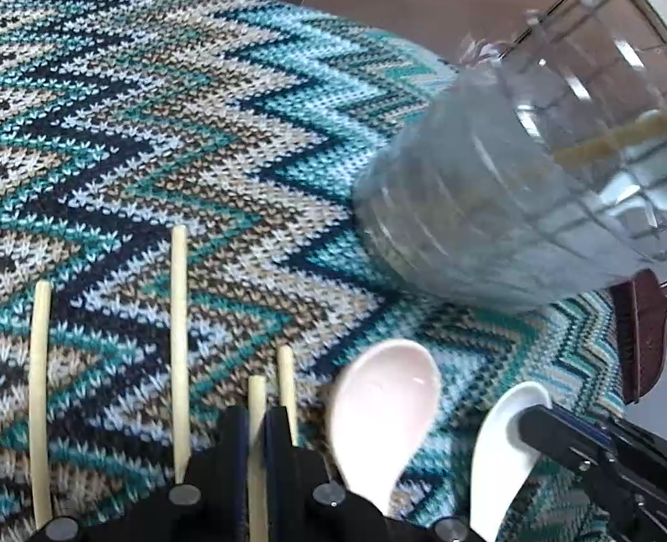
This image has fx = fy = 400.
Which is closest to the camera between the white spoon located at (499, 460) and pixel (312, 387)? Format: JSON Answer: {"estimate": "pixel (312, 387)"}
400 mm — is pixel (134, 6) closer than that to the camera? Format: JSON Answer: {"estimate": true}
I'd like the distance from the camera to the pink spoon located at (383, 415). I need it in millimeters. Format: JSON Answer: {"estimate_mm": 130}
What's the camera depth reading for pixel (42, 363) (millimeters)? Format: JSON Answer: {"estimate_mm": 94}
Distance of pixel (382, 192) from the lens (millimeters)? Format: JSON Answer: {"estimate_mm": 157}
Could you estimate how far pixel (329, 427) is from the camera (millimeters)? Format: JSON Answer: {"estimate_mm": 118}
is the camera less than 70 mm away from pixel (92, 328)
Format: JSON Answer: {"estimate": false}
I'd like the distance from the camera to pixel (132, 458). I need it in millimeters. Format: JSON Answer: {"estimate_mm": 99}
